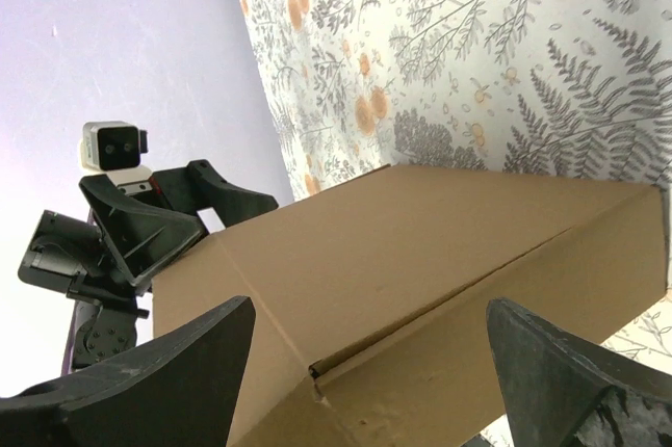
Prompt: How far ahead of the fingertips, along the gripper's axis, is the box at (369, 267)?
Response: 4.6 centimetres

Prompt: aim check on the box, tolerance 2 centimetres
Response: No

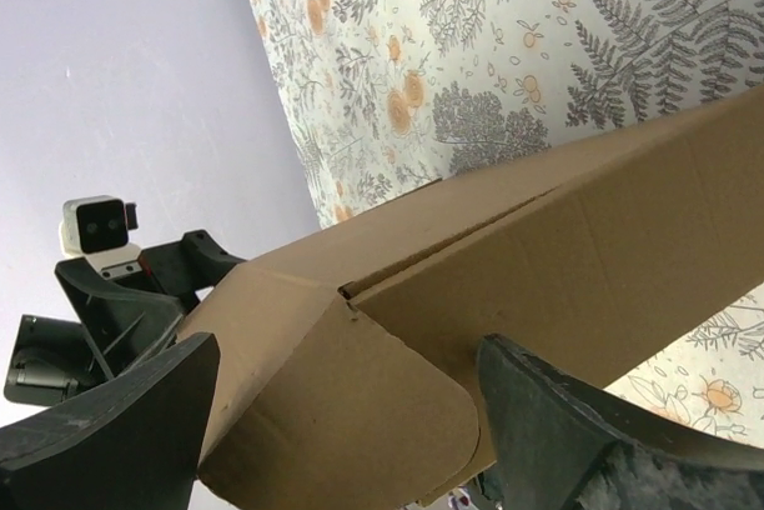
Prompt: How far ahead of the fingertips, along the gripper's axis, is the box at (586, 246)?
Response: 2.9 centimetres

